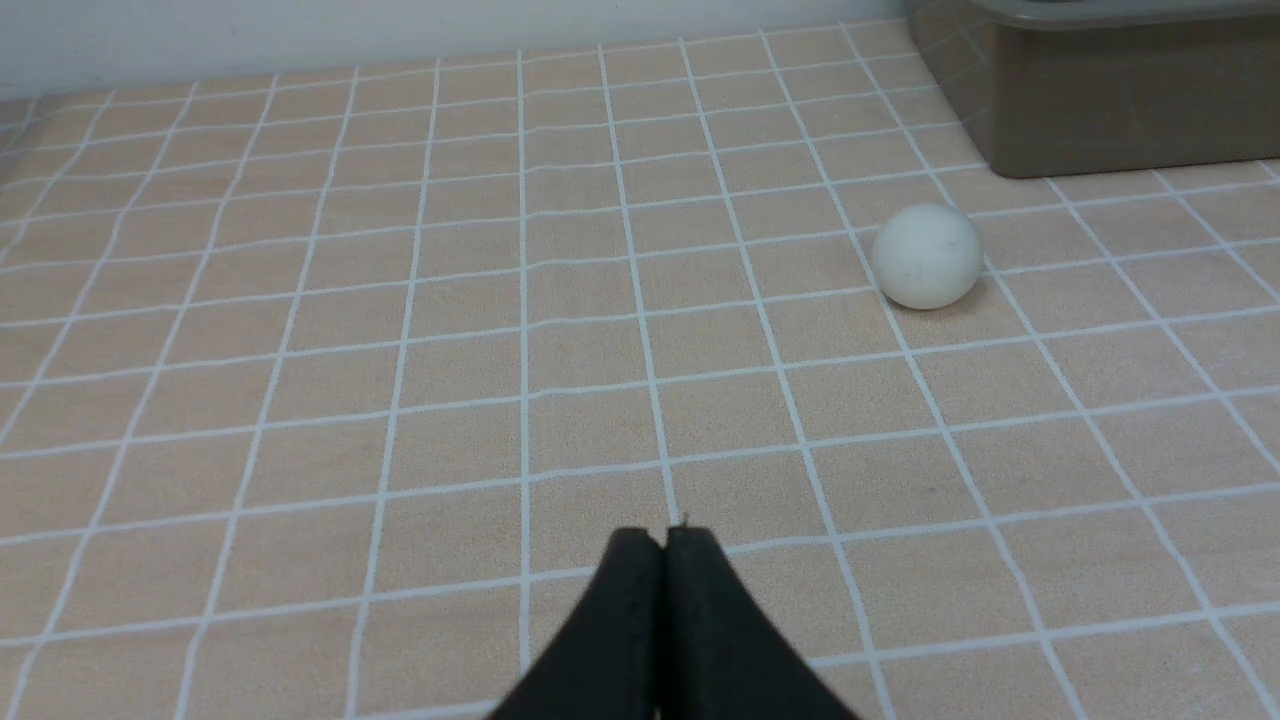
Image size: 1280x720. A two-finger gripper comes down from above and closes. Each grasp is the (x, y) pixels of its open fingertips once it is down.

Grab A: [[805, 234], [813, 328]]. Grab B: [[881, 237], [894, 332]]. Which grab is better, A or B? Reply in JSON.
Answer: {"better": "B", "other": "misses"}

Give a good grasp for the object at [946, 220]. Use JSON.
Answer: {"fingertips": [[844, 290], [1000, 275]]}

